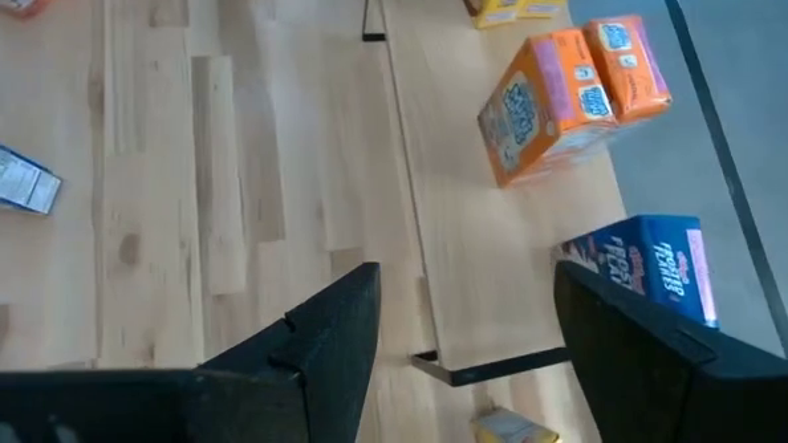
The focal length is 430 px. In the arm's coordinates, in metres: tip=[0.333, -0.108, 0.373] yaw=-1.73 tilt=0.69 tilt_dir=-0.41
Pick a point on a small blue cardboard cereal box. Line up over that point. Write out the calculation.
Small blue cardboard cereal box: at (644, 251)
Spot straight below the gripper: (368, 326)
Error right in the image ~ 0.146 m
Error up in the image ~ 0.038 m
Image right, in the arm's axes = (cos(yaw), sin(yaw)) = (cos(-1.73), sin(-1.73)) = (-0.159, -0.987)
Image up, in the arm's axes = (-sin(yaw), cos(yaw)) = (0.987, -0.159)
Move = error right * image right + error up * image up = 0.146 * (-0.159, -0.987) + 0.038 * (0.987, -0.159) = (0.014, -0.150) m
Goal = tip + move = (0.333, -0.108) + (0.014, -0.150) = (0.347, -0.258) m
Distance to move = sqrt(0.014**2 + (-0.150)**2) = 0.151 m
Already lined up (within 0.02 m)? 0.151 >= 0.02, so no
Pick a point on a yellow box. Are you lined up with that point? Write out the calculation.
Yellow box: at (544, 4)
Spot straight below the gripper: (368, 326)
Error right in the image ~ 0.142 m
Error up in the image ~ 0.296 m
Image right, in the arm's axes = (cos(yaw), sin(yaw)) = (cos(-1.73), sin(-1.73)) = (-0.159, -0.987)
Image up, in the arm's axes = (-sin(yaw), cos(yaw)) = (0.987, -0.159)
Move = error right * image right + error up * image up = 0.142 * (-0.159, -0.987) + 0.296 * (0.987, -0.159) = (0.270, -0.187) m
Goal = tip + move = (0.333, -0.108) + (0.270, -0.187) = (0.603, -0.295) m
Distance to move = sqrt(0.270**2 + (-0.187)**2) = 0.328 m
Lined up (within 0.02 m)? 0.328 >= 0.02, so no
